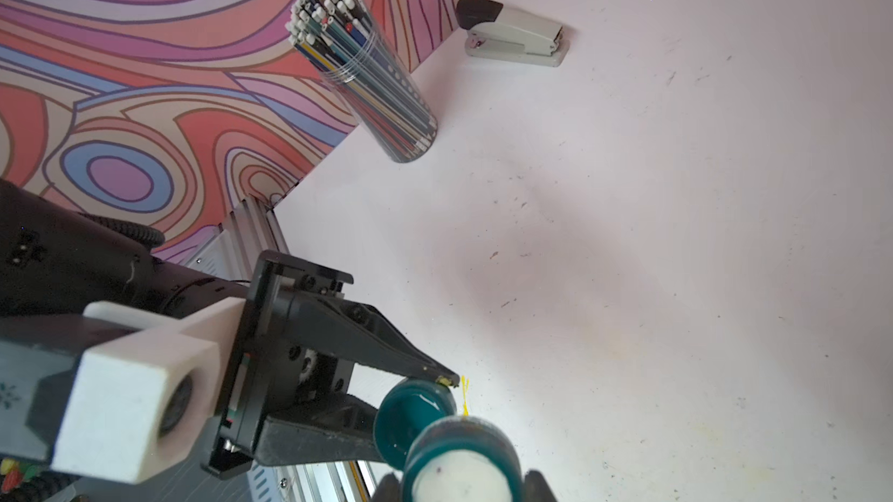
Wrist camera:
The z-distance from the camera to the teal lid located at (416,402) is 14.9 cm.
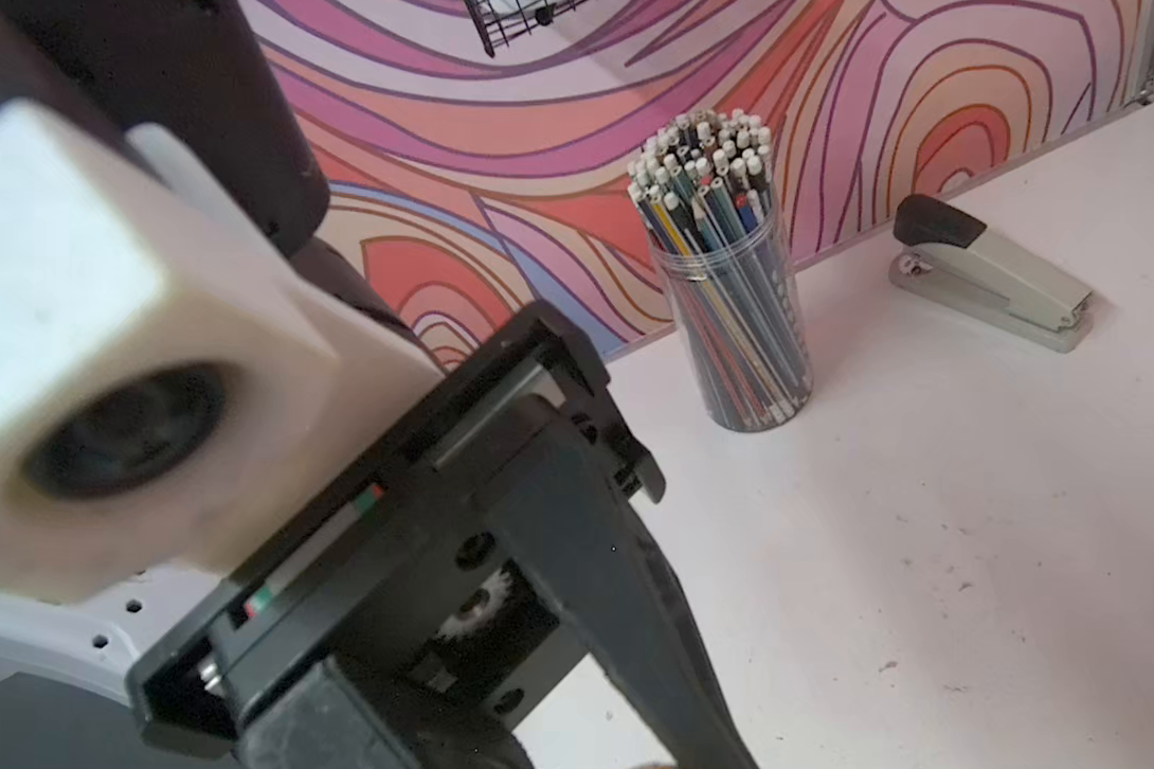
The z-distance from the camera to the pencil cup is 43.4 cm.
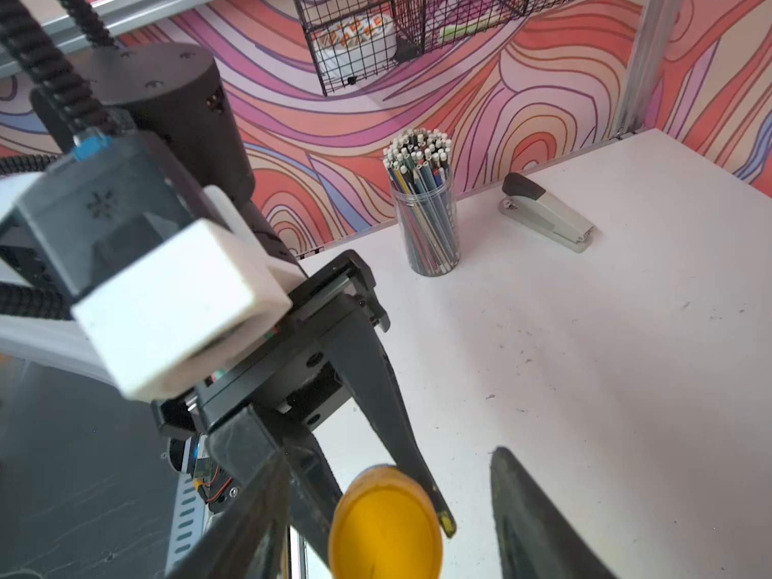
The z-distance from the camera to the pencil cup is 44.9 cm.
